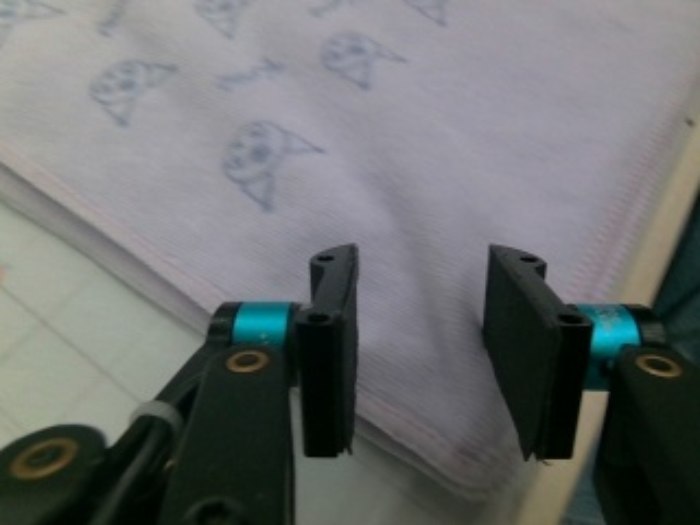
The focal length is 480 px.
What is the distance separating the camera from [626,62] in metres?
0.176

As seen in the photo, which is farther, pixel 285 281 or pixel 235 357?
pixel 285 281

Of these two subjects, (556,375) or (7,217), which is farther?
(7,217)

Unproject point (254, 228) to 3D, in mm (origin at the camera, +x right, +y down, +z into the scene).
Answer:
(-28, -10, 142)

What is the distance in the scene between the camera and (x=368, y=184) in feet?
0.489

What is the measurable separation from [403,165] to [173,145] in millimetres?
75

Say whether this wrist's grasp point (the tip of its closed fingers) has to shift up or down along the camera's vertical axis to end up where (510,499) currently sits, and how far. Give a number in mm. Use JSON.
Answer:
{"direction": "down", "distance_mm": 39}

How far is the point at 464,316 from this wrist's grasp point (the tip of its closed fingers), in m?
0.020

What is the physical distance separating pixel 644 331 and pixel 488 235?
2.64 inches

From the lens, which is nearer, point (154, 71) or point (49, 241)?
point (49, 241)

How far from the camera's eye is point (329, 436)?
78mm

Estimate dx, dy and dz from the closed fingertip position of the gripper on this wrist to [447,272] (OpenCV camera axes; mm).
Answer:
(12, -5, 21)

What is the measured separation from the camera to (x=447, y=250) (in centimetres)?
13.7

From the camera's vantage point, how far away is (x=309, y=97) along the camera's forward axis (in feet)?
0.549

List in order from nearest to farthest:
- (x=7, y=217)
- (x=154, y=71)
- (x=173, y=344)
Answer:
1. (x=173, y=344)
2. (x=7, y=217)
3. (x=154, y=71)

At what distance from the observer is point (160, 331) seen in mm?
127

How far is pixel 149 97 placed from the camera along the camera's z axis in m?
0.169

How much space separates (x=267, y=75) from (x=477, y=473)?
0.146 m

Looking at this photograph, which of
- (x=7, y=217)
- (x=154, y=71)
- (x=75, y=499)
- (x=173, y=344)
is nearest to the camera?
(x=75, y=499)

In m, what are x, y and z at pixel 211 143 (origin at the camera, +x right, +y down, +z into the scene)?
(-0.045, -0.039, 0.158)

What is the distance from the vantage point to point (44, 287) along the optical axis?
0.134 m

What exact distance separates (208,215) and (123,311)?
36 mm

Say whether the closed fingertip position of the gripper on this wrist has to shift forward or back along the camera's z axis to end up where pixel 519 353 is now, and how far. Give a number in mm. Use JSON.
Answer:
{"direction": "back", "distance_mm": 30}

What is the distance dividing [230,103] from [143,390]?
99 millimetres

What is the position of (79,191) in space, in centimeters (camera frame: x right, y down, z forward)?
(-8.3, -2.2, 15.0)

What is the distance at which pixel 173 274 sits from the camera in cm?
13.5

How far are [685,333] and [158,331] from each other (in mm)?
265
